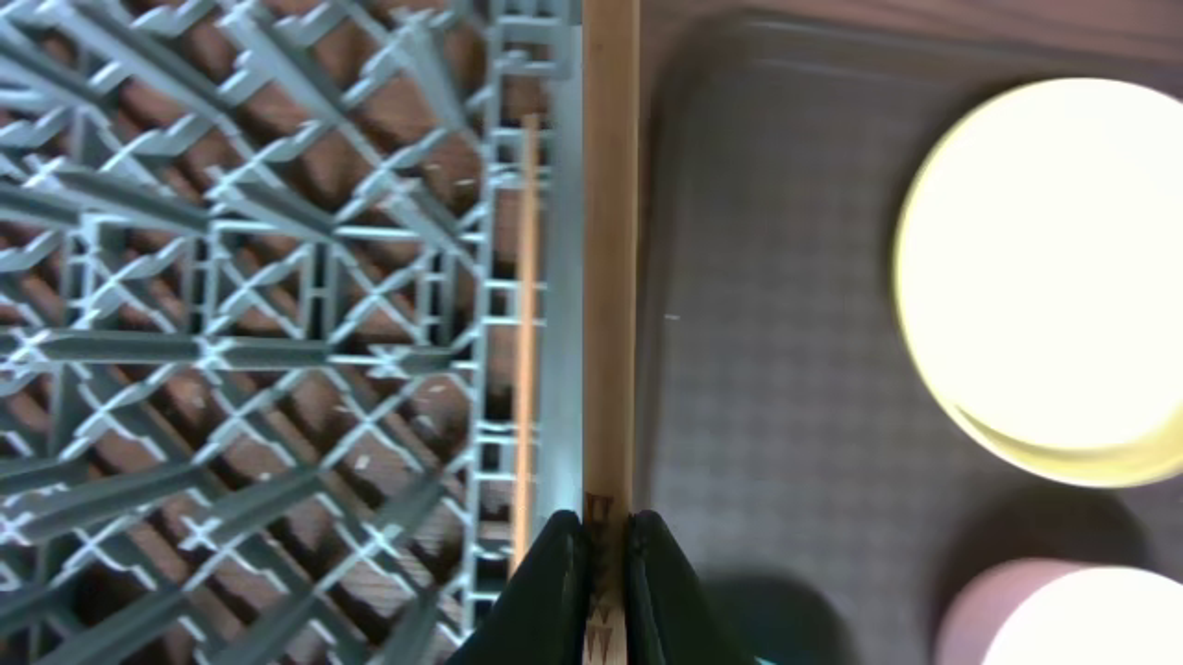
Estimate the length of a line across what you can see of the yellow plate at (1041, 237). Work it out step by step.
True span ≈ 18.0 cm
Edge pixels: (1038, 84), (1038, 473)
Apparent span = 473 − 84 = 389 px
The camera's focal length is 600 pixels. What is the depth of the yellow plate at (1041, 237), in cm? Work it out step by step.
Depth = focal length × true span / apparent span = 600 × 18.0 / 389 = 27.8 cm
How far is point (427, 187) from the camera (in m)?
0.264
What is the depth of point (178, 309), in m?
0.256
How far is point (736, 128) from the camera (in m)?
0.283
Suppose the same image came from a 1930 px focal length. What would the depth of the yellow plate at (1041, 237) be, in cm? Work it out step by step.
Depth = focal length × true span / apparent span = 1930 × 18.0 / 389 = 89.3 cm
